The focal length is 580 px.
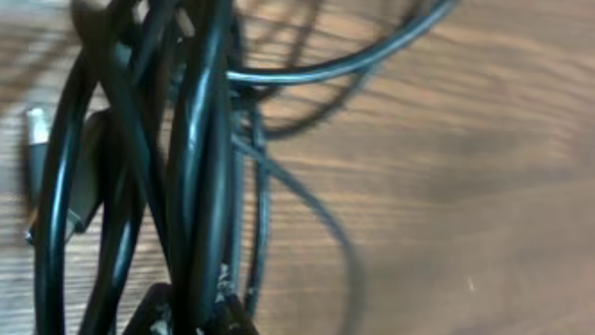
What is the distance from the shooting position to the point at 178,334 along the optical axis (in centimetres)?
8.2

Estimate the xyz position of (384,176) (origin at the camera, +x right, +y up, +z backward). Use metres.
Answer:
(0.042, -0.004, -0.302)

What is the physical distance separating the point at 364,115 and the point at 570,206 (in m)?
0.179

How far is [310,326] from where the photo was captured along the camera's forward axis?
29.1 centimetres

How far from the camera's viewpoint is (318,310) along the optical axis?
291mm

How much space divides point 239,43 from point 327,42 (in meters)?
0.047

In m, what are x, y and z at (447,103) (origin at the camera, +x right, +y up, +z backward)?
(0.077, 0.035, -0.320)

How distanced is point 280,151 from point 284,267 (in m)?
0.054

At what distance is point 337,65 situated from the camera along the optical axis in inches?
10.65

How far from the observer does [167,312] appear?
82 millimetres

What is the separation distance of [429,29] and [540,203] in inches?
5.51

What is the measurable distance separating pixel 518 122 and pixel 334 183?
0.439 feet

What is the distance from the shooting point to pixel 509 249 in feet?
1.207

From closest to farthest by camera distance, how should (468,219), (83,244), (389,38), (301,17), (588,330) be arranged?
(83,244) → (301,17) → (389,38) → (468,219) → (588,330)

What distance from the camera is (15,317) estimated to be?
20.8 centimetres

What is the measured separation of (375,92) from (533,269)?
16.9 centimetres

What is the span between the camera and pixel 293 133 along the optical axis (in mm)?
266

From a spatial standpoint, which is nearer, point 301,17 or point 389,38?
point 301,17

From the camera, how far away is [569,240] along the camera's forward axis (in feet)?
1.313

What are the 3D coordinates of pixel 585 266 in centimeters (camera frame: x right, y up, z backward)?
(18.1, -6.2, -41.4)

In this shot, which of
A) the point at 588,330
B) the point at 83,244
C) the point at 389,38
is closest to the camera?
the point at 83,244

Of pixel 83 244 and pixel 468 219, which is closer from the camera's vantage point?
pixel 83 244

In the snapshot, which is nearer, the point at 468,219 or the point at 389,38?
the point at 389,38
